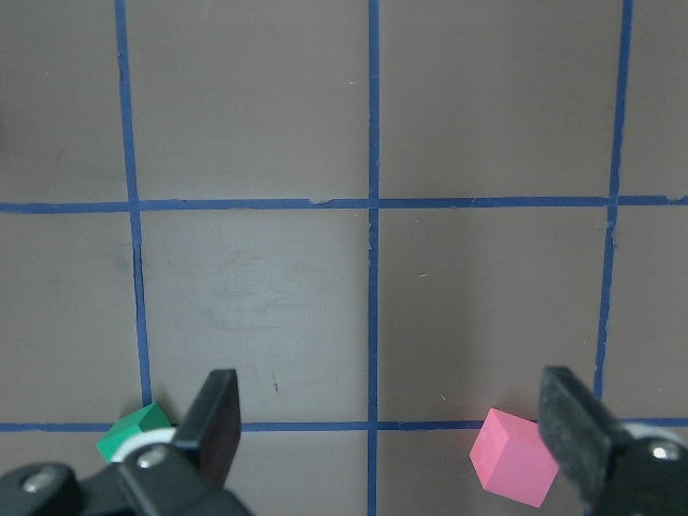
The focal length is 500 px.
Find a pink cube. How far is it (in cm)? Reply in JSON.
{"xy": [515, 457], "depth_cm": 47.1}
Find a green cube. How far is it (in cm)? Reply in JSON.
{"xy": [134, 431], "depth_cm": 48.2}
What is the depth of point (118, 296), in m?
0.512
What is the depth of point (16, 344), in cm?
52.0
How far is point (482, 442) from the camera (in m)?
0.517
